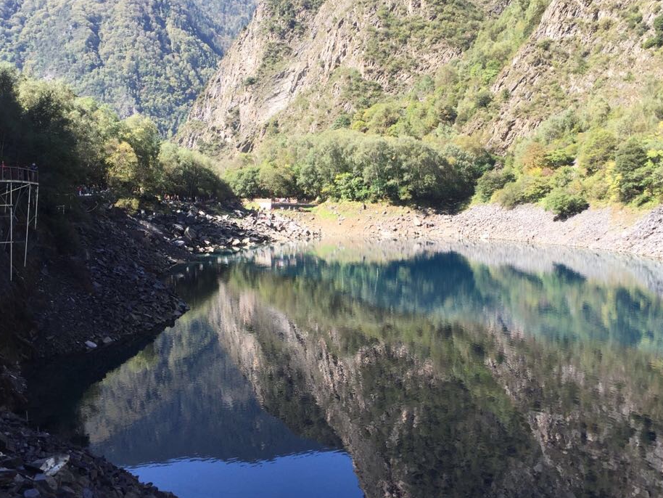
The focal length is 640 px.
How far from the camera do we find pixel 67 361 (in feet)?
89.9

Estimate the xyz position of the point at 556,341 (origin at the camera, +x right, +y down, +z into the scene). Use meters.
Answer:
(11.11, 4.57, 31.49)

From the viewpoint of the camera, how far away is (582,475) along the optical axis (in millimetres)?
17052

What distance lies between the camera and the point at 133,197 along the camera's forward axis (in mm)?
66178

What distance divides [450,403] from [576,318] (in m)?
17.2

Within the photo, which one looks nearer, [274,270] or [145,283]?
[145,283]

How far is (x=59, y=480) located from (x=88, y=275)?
2277cm

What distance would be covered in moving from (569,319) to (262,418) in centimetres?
2136

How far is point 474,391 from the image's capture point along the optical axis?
24.2 meters

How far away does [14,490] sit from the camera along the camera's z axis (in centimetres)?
1091

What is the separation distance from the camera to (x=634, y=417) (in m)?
21.0

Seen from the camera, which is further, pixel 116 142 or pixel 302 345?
pixel 116 142

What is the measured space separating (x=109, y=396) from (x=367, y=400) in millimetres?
9807

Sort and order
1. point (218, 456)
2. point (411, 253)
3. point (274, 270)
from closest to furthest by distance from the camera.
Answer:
point (218, 456)
point (274, 270)
point (411, 253)

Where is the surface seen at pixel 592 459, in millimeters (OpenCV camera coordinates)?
(7364, 5929, 18003)

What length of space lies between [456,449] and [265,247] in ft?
204

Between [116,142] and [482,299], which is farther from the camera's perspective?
[116,142]

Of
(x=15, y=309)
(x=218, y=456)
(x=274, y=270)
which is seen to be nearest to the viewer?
(x=218, y=456)

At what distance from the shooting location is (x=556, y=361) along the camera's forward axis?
28.0m

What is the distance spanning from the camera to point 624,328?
3408 centimetres

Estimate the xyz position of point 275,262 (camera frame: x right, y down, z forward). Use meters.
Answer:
(-5.58, 1.33, 63.93)

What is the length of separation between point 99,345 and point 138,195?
4101cm

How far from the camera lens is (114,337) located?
103 ft
